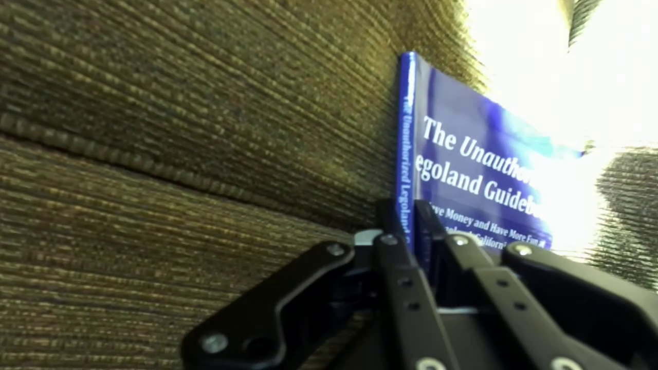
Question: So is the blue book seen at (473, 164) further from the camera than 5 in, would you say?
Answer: yes

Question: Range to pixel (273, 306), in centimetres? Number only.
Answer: 9.4

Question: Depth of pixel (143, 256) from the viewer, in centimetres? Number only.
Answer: 12.5

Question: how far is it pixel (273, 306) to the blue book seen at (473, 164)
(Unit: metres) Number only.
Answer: 0.134

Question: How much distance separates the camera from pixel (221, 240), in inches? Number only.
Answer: 5.4

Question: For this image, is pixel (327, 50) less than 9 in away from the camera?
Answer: yes

